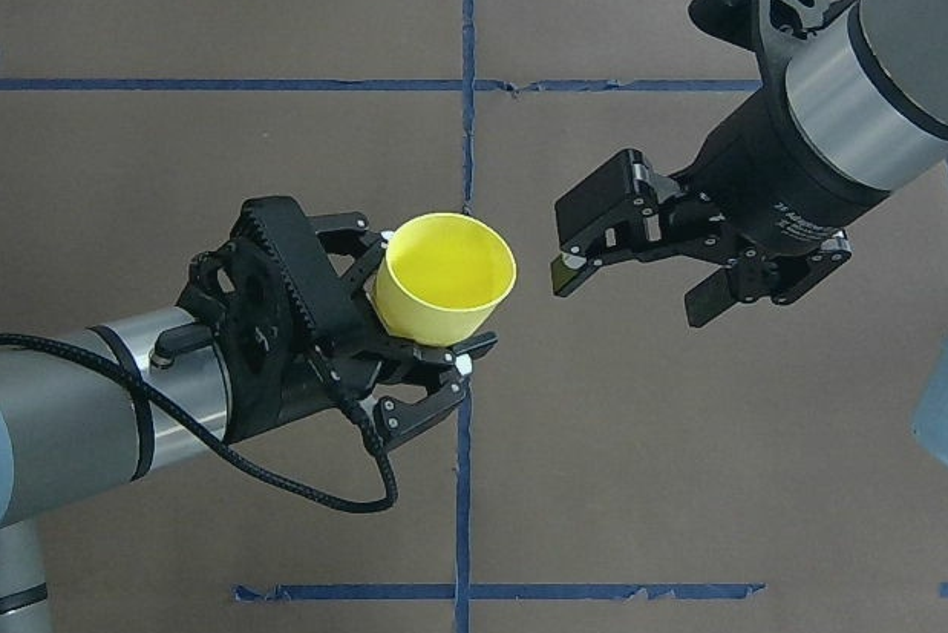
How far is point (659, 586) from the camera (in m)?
0.76
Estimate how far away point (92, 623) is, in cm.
74.4
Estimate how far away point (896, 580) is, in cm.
76.3
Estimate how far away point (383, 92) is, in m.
0.89
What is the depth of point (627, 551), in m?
0.77
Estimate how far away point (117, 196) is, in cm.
85.7
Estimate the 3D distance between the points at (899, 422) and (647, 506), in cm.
34.8
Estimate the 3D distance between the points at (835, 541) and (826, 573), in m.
0.02
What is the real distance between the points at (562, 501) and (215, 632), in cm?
25.9
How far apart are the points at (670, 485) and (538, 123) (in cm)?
30.6
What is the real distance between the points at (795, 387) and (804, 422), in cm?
2.7
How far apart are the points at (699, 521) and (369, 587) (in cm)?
24.1
